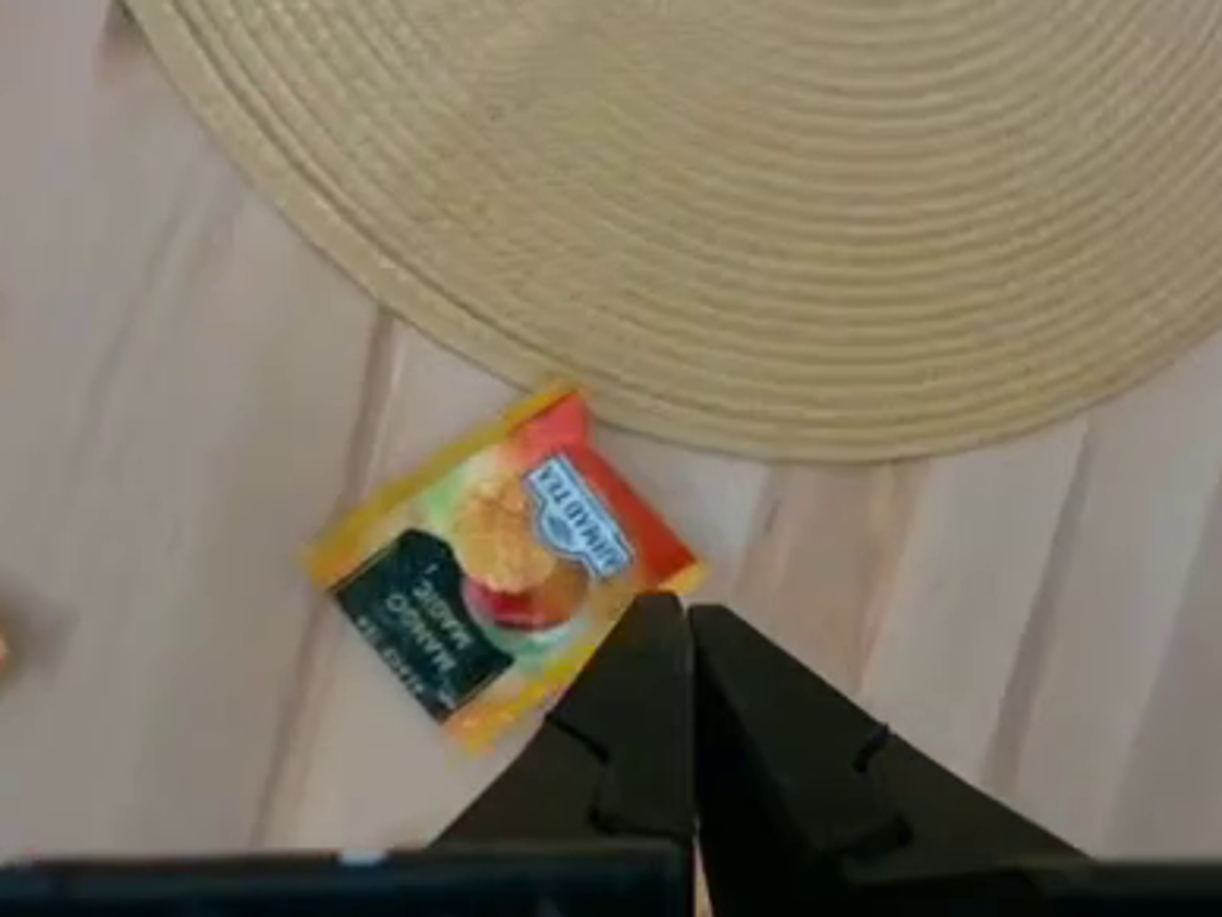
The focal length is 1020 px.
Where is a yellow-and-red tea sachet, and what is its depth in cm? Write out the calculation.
Location: (486, 568)
Opposite edges: (383, 658), (616, 476)
Apparent span = √((616 − 383)² + (658 − 476)²) = 296 px
True span ≈ 7.9 cm
Distance from the camera = focal length × true span / apparent span = 1020 × 7.9 / 296 = 27.2 cm
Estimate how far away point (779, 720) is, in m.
0.078
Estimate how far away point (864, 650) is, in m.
0.321
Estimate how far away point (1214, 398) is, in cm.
33.7
